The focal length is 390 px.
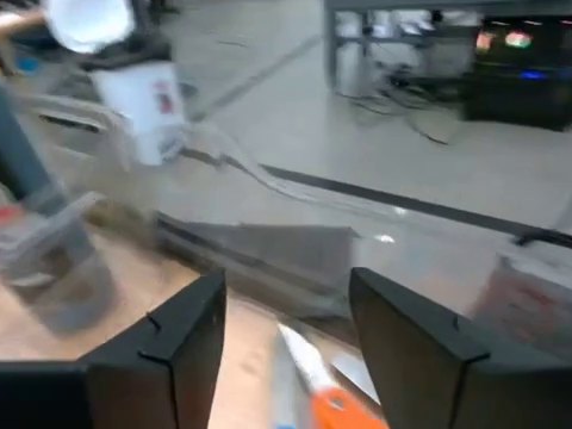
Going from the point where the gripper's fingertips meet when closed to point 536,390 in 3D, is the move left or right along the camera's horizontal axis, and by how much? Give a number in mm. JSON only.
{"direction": "right", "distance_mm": 30}

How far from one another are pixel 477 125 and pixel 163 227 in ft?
7.064

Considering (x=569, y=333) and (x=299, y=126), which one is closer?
(x=569, y=333)

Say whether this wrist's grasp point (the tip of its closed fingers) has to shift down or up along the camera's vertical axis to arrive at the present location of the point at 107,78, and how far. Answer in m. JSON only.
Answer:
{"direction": "up", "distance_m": 0.659}

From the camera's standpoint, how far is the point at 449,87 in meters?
2.368

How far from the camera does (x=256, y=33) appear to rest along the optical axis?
12.126 ft

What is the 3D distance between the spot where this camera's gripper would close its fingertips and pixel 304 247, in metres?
0.101

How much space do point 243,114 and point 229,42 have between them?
1.543 metres

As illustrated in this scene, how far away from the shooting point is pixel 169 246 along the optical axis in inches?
9.86

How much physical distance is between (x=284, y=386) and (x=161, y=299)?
0.309ft

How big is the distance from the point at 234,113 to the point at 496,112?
4.851 ft

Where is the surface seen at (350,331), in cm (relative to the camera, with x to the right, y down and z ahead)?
(3.1, 5.7, 19.0)

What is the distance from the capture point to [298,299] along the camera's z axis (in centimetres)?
20.6

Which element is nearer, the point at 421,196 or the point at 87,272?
the point at 87,272

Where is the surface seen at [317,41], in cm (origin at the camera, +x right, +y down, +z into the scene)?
(26.7, -152.2, 340.5)

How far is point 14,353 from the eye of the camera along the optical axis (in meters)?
0.208

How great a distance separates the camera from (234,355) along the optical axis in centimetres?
19.5

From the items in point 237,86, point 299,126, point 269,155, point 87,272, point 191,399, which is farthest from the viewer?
point 237,86

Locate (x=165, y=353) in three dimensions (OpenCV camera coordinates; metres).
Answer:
(-0.019, 0.022, 0.058)

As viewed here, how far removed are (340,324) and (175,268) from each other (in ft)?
0.372

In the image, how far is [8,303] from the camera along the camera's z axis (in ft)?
0.782

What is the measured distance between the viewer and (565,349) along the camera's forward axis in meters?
0.171

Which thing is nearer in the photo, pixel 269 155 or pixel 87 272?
pixel 87 272

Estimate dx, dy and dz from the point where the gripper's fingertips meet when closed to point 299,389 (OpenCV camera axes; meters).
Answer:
(0.006, 0.061, 0.066)

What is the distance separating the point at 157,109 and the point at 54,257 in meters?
1.904

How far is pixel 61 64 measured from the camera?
300.0 cm

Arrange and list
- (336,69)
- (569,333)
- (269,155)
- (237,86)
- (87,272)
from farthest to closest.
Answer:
(237,86) → (336,69) → (269,155) → (87,272) → (569,333)
